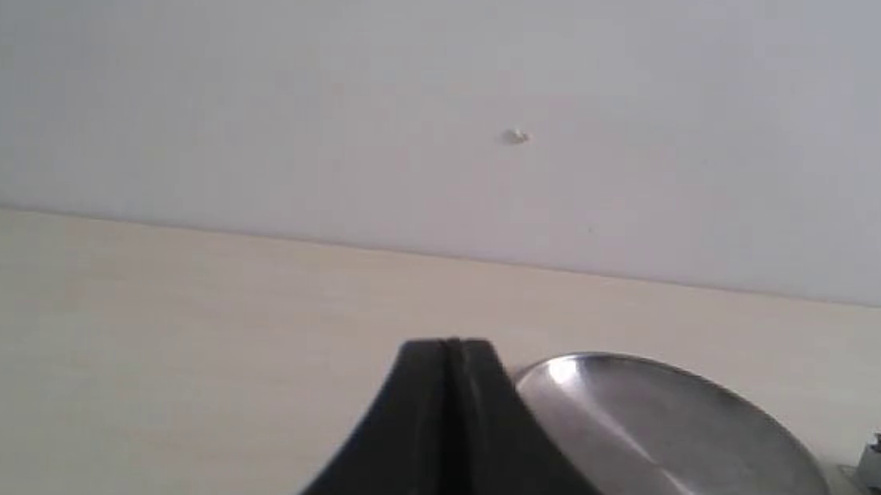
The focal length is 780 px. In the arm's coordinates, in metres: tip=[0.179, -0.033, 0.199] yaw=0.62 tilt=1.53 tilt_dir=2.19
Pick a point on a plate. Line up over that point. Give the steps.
Plate: at (686, 454)
Going straight down, the gripper lands: below the image
Offset right in the image ~ 0.193 m
Offset up in the image ~ 0.294 m
Image right, in the arm's axes = (cos(yaw), sin(yaw)) = (cos(0.62), sin(0.62)) = (0.814, 0.581)
Image up, in the arm's axes = (-sin(yaw), cos(yaw)) = (-0.581, 0.814)
Move = offset right * image right + offset up * image up = 0.193 * (0.814, 0.581) + 0.294 * (-0.581, 0.814) = (-0.014, 0.351) m
Goal = tip + move = (0.179, -0.033) + (-0.014, 0.351) = (0.165, 0.318) m
Distance to move = sqrt((-0.014)**2 + 0.351**2) = 0.351 m
Already lined up (within 0.02 m)? 0.351 >= 0.02, so no
